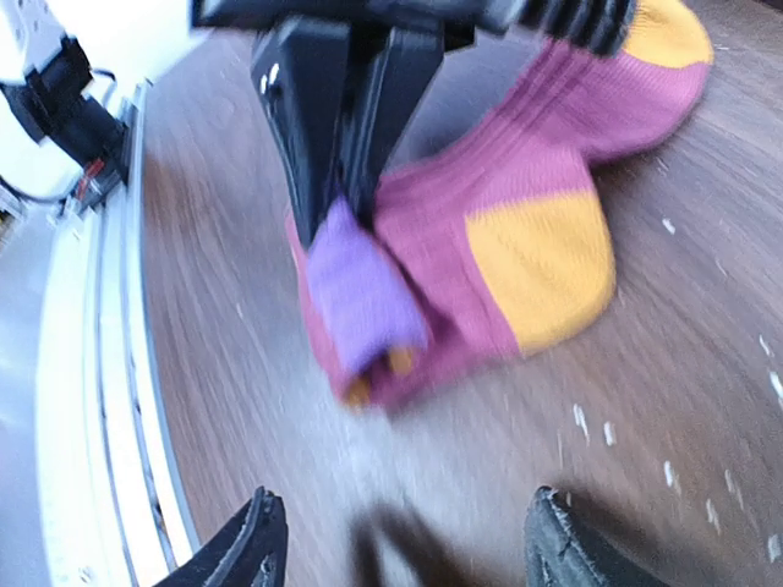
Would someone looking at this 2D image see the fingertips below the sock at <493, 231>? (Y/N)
Y.
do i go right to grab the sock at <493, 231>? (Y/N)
Y
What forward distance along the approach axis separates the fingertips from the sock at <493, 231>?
About 6.0 centimetres, forward only.
